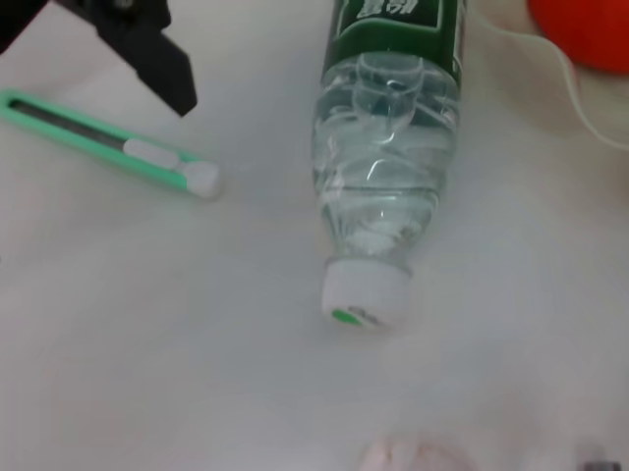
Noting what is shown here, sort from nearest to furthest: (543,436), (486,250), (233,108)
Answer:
1. (543,436)
2. (486,250)
3. (233,108)

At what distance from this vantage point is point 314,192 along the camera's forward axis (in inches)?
10.79

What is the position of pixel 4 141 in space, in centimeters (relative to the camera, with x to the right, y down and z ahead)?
(-15.5, -4.7, 29.5)

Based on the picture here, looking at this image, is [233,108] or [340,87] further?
[233,108]

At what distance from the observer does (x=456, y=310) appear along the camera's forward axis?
24.8 cm

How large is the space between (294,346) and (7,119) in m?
0.185

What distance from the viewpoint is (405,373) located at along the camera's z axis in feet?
0.783

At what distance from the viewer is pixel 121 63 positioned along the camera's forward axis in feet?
1.018

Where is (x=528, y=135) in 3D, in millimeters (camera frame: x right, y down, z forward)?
(96, -47, 279)

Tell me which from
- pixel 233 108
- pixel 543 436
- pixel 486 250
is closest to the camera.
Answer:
pixel 543 436

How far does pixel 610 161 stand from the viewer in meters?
0.271

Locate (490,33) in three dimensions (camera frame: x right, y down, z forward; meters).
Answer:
(0.084, -0.101, 0.299)

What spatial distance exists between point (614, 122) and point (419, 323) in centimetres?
13.3

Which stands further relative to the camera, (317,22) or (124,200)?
(317,22)

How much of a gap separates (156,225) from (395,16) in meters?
0.137

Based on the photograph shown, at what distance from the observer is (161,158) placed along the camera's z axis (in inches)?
10.82

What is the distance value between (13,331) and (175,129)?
4.59 inches

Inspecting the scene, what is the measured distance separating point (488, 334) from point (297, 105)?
0.464ft

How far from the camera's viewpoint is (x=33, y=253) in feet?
0.885

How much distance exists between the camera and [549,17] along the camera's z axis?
27.7 centimetres

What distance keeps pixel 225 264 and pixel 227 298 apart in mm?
16

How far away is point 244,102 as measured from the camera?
29.6 cm
